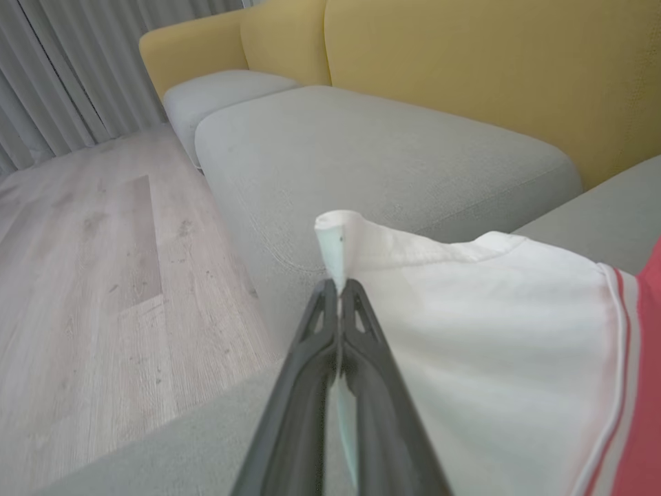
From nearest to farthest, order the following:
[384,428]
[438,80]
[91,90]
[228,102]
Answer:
[384,428], [438,80], [228,102], [91,90]

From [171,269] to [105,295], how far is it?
210 millimetres

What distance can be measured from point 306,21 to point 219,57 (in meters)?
1.127

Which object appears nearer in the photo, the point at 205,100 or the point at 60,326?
the point at 60,326

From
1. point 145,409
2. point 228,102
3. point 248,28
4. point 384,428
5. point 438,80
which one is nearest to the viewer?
point 384,428

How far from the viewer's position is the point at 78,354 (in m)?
0.858

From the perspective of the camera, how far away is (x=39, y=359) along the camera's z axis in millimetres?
864

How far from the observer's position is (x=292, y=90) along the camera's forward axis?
48.52 inches

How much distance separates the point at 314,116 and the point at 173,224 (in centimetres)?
78.4

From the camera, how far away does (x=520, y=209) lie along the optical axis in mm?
505

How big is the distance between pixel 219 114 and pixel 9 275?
1.030m

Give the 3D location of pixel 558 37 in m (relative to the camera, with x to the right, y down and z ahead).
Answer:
(0.395, -0.366, 0.572)

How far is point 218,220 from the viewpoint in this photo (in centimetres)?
131.4

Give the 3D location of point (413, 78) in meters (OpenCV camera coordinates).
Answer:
(0.230, -0.469, 0.943)

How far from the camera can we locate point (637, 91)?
1.696ft

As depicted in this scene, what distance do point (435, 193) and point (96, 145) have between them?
317.3 centimetres

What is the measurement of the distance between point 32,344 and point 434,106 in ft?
4.228

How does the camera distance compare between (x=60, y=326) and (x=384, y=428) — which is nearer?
(x=384, y=428)

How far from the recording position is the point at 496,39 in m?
0.678

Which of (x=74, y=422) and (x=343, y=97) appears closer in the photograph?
(x=74, y=422)

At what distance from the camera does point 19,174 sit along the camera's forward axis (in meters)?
2.509

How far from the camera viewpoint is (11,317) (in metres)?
1.040

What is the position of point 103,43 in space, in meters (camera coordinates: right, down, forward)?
(-1.728, -1.564, 2.576)
